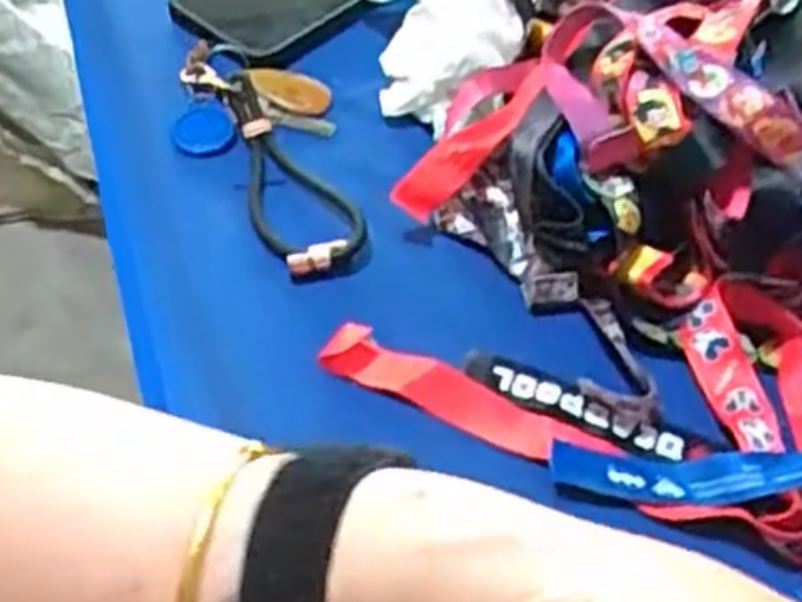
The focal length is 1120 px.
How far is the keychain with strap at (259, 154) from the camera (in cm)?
53.2
